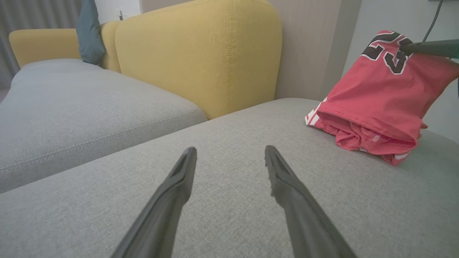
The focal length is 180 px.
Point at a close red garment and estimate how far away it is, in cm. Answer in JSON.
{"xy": [370, 112], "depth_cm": 26.2}
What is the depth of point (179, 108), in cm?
54.8
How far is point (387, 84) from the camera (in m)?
0.264
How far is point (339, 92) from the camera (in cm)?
29.7
